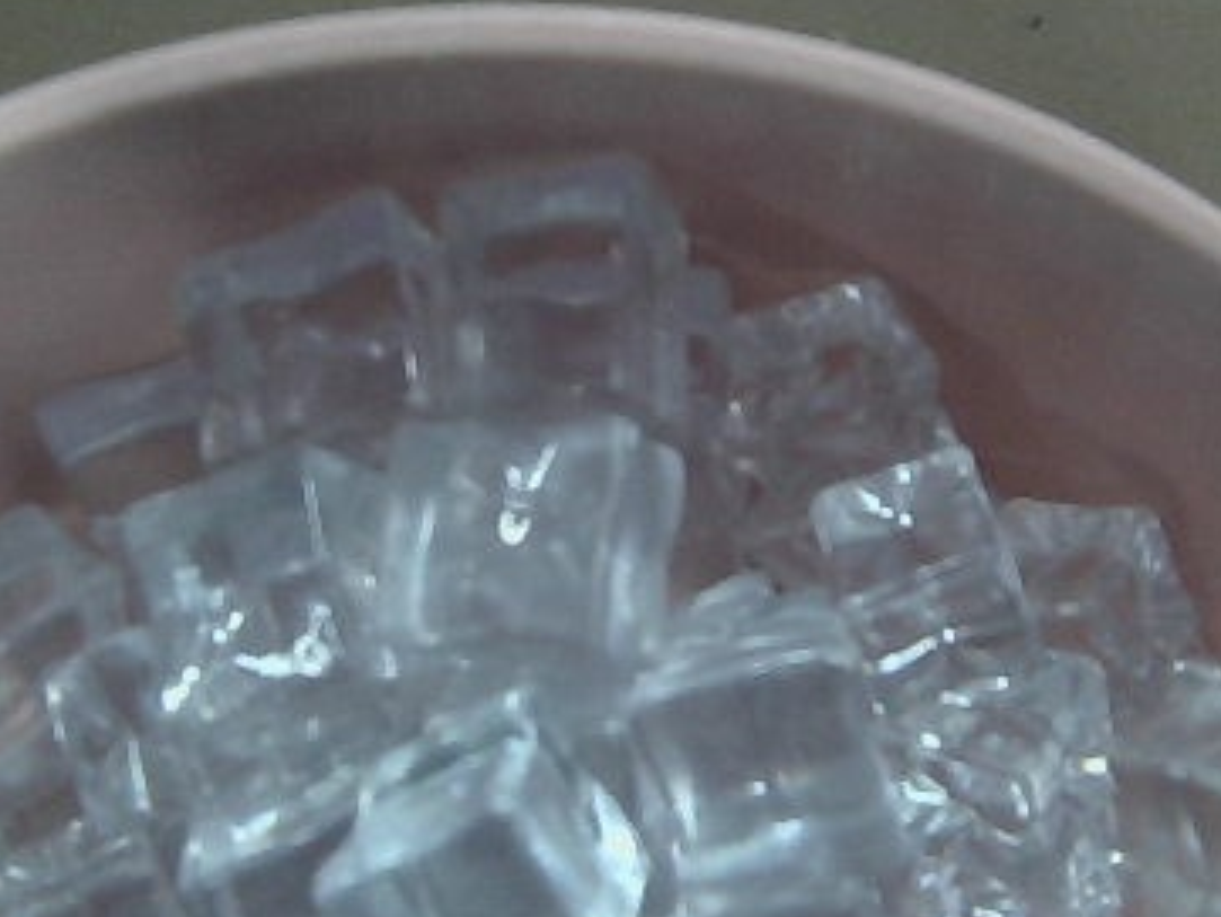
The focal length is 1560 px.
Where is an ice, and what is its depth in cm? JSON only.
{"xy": [312, 323], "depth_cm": 15.1}
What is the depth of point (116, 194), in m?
0.126
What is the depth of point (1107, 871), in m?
0.166
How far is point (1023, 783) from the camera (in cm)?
16.3
